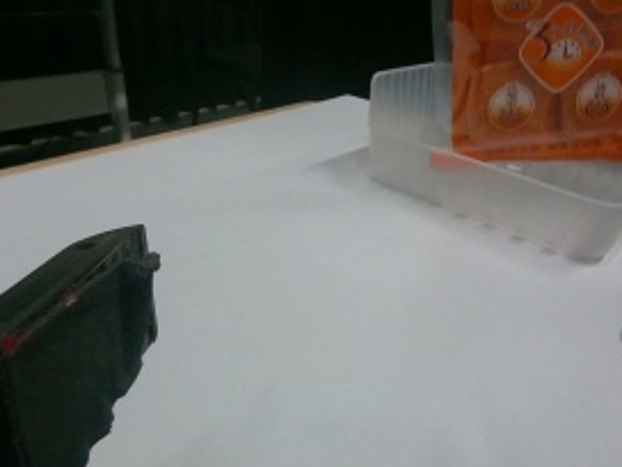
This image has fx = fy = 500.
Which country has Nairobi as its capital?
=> Nairobi is the capital of Kenya.
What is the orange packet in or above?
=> A clear plastic container
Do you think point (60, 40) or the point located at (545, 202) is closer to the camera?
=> The point located at (545, 202)
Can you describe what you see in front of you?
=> I see a table with a white surface, and a clear plastic container holding an orange packet towards the upper right. A dark, rough-edged gripper finger reaches in from the lower left. The background behind the table is mostly dark.
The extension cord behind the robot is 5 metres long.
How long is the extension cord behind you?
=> The extension cord behind me is 5 metres long.
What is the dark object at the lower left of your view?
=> A gripper finger
